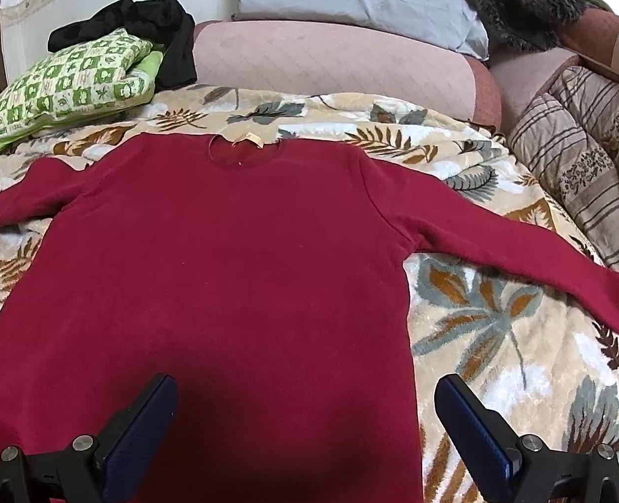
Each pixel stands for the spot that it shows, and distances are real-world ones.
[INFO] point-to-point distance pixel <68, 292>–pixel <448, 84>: 73.8 cm
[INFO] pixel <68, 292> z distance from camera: 19.4 cm
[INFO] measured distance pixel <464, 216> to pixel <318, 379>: 24.8 cm
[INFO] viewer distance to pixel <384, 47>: 55.3 cm
